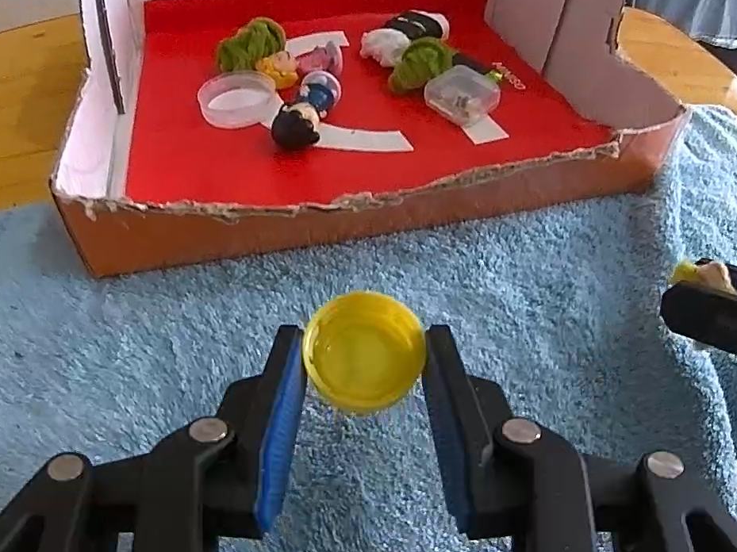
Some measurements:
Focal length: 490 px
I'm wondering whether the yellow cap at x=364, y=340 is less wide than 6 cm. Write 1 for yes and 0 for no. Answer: 1
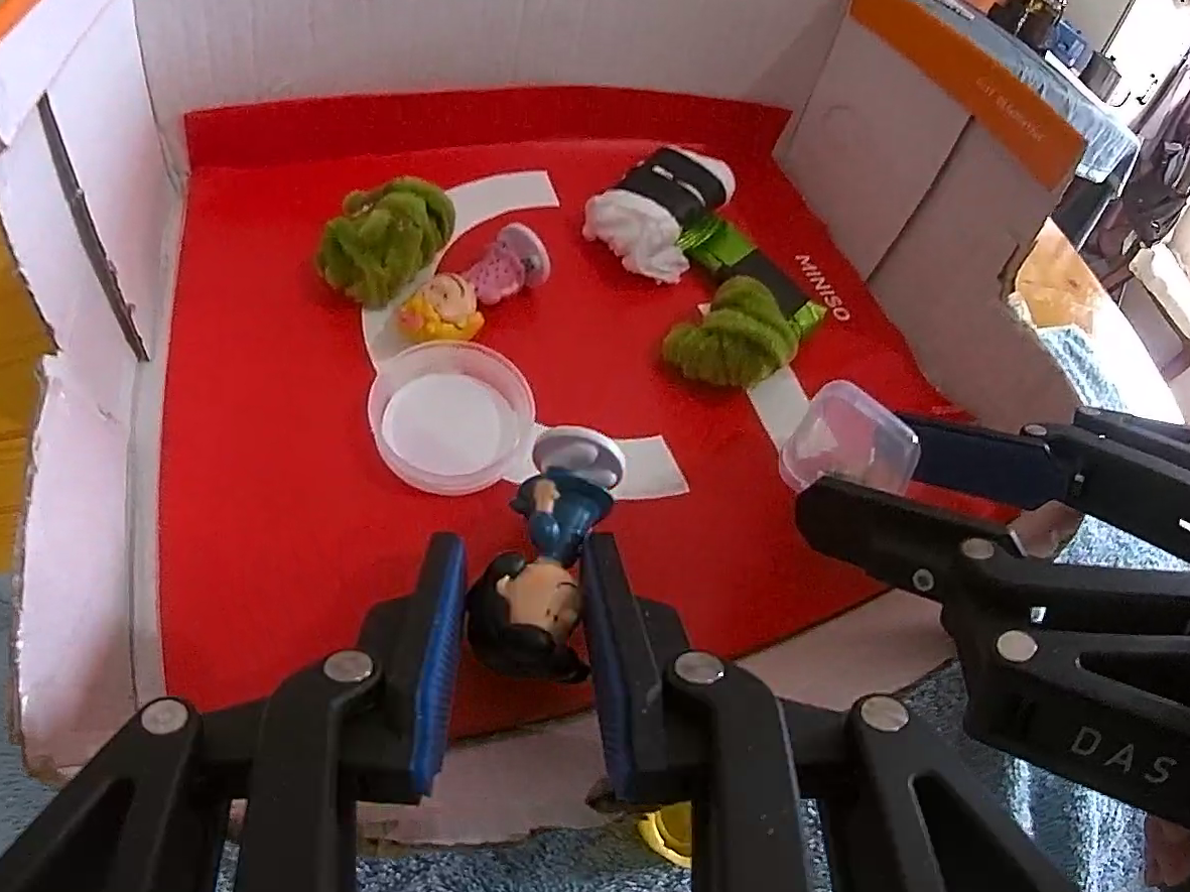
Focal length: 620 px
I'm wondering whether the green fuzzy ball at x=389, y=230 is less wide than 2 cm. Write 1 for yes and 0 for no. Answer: 0
